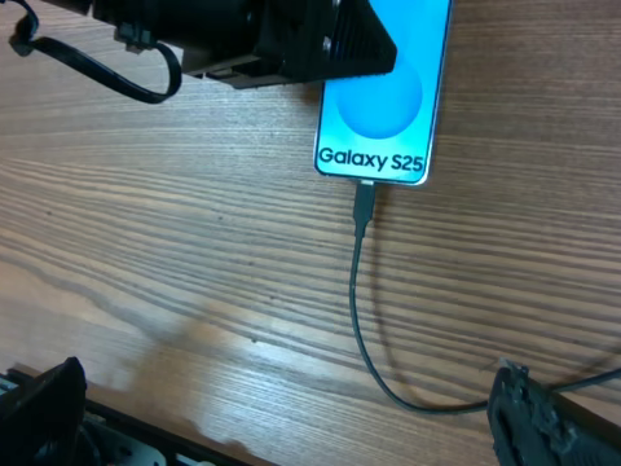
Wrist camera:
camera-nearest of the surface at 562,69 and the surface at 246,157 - the surface at 562,69
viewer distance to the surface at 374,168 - 264 millimetres
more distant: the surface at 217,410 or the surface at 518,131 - the surface at 217,410
